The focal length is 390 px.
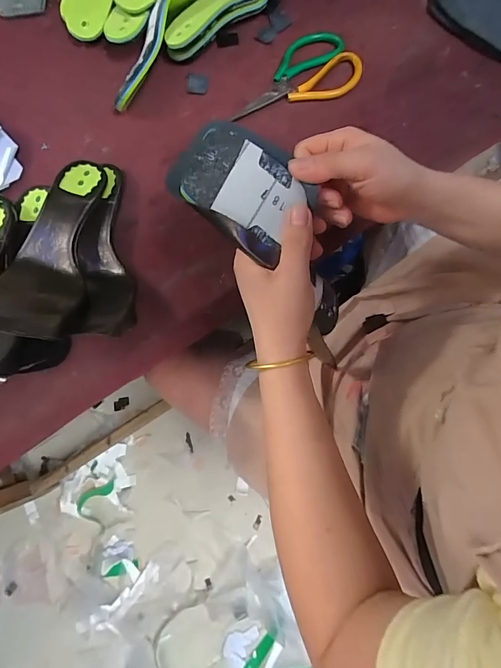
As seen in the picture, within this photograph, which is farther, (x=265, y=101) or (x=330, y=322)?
(x=265, y=101)

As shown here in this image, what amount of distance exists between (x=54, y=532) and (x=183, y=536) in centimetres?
33.0

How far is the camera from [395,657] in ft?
0.678

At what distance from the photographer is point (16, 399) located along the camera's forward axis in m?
0.408

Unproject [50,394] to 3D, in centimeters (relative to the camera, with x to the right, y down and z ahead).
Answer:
(-21.3, 5.8, 42.7)

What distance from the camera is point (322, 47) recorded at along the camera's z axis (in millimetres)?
468

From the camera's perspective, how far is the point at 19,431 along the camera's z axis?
0.438 meters

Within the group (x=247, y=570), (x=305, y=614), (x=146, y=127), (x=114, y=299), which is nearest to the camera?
(x=305, y=614)

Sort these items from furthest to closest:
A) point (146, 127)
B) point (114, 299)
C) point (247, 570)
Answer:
point (247, 570)
point (146, 127)
point (114, 299)

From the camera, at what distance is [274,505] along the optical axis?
0.291 metres

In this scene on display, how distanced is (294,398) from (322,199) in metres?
0.159

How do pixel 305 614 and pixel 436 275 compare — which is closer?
pixel 305 614

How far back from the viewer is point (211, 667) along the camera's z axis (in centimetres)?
103.0

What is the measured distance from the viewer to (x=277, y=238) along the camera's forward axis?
0.285 m

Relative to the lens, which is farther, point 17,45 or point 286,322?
point 17,45

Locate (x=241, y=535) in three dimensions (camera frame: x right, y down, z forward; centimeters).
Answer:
(-2.5, 47.5, 106.3)

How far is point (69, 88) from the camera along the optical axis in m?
0.487

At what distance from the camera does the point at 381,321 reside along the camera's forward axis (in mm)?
498

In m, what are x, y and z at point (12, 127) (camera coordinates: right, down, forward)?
(-0.316, -0.274, 0.468)

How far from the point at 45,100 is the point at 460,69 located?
1.848 feet

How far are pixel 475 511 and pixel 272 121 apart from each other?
445 mm

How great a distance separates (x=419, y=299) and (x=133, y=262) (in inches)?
13.98

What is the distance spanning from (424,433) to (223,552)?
2.766ft
